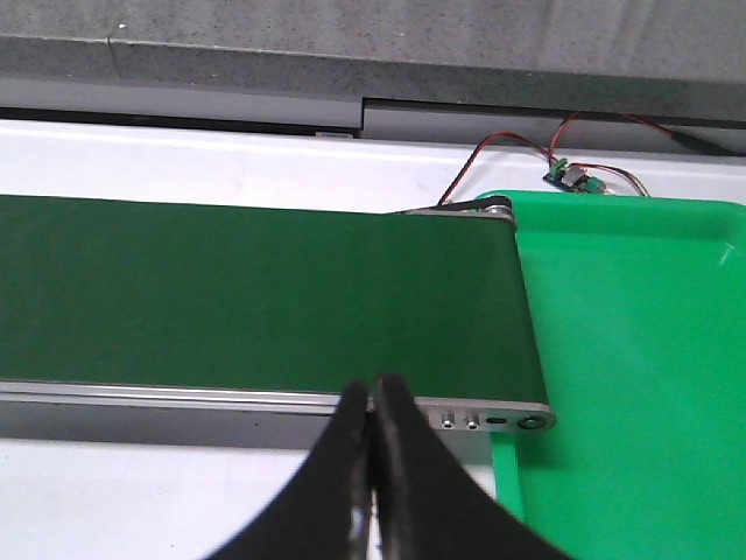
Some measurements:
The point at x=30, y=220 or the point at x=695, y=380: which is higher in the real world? The one that's higher is the point at x=30, y=220.
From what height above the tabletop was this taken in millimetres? The lens's height over the tabletop is 346mm.
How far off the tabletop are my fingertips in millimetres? The fingertips are 238mm off the tabletop.
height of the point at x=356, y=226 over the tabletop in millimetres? The point at x=356, y=226 is 65mm above the tabletop.
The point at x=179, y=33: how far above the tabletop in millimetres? Measured up from the tabletop, the point at x=179, y=33 is at 93mm.
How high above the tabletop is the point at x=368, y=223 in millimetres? Relative to the tabletop, the height of the point at x=368, y=223 is 65mm.
